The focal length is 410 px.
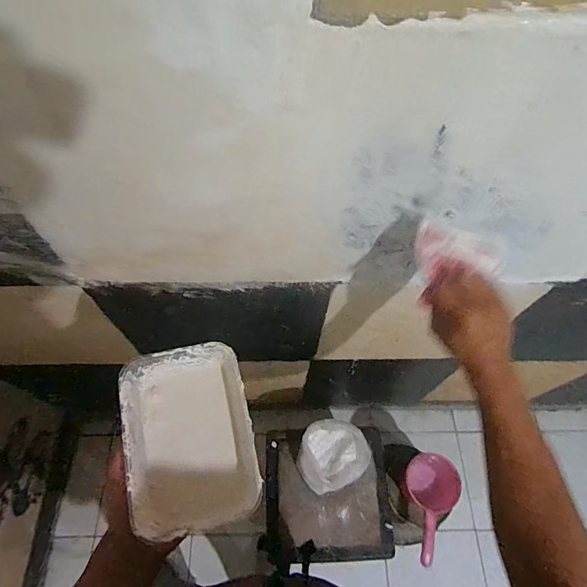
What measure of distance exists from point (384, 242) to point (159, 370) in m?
0.340

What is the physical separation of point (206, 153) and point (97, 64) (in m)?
0.118

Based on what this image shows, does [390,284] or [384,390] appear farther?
[384,390]

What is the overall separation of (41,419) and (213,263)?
0.853 meters

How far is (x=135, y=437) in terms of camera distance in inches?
15.85

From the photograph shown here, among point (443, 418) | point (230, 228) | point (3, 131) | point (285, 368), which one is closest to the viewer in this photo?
point (3, 131)

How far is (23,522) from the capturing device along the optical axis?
3.551 feet

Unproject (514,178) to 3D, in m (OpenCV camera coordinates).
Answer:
(0.254, -0.133, 0.476)

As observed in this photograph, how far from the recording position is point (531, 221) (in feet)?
1.783

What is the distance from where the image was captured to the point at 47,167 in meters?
0.442

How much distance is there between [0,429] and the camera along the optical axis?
99.2cm

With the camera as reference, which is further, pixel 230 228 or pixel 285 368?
pixel 285 368

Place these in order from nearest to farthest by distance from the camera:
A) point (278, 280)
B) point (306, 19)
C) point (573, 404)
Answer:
1. point (306, 19)
2. point (278, 280)
3. point (573, 404)

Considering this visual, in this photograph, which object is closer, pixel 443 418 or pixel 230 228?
pixel 230 228

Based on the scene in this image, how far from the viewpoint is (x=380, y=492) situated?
0.991 m

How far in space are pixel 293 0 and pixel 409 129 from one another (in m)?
0.163

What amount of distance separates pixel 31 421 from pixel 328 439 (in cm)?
77.9

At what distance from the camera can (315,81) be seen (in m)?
0.359

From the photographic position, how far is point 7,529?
1015mm

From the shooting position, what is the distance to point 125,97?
1.221 feet

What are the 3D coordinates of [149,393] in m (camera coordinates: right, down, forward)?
(-0.155, 0.107, 0.442)

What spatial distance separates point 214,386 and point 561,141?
1.463 feet

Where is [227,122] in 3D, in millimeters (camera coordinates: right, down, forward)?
(-62, -161, 389)
